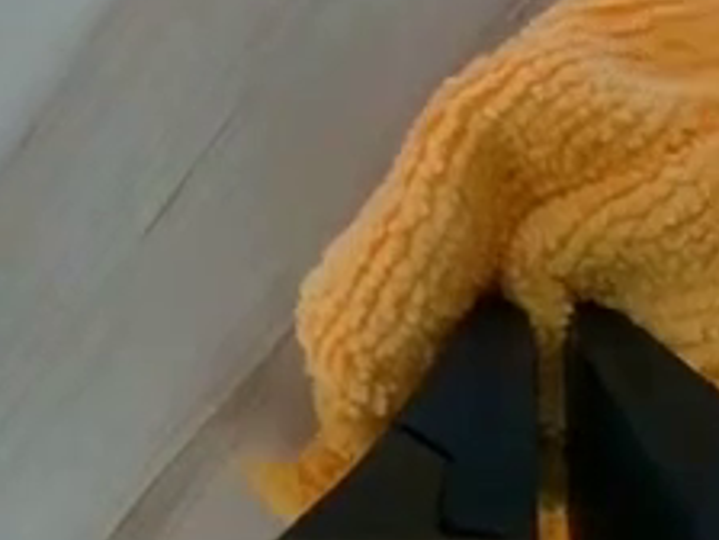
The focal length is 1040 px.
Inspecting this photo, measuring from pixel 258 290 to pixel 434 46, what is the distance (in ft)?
0.103

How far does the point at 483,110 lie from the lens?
98 millimetres

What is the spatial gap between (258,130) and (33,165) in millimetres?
23

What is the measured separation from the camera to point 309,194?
4.29 inches

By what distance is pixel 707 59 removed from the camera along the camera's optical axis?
0.098 m

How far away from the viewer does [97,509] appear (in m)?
0.115

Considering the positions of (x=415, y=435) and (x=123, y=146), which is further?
(x=123, y=146)

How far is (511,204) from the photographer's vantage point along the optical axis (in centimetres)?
9.9

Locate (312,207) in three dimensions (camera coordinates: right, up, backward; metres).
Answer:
(-0.005, 0.007, -0.109)

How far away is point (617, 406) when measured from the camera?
0.080 meters

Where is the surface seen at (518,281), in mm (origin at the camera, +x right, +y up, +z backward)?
(15, -1, -100)

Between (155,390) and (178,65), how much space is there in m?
0.034

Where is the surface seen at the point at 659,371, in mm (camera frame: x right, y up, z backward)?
(25, -8, -85)

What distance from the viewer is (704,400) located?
3.11 inches

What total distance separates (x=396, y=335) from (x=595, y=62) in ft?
0.105

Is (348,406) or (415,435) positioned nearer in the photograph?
(415,435)

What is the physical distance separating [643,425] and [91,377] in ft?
0.199

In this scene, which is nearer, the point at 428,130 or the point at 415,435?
the point at 415,435

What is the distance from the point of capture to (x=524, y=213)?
0.327 ft

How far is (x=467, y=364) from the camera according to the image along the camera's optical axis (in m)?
0.088
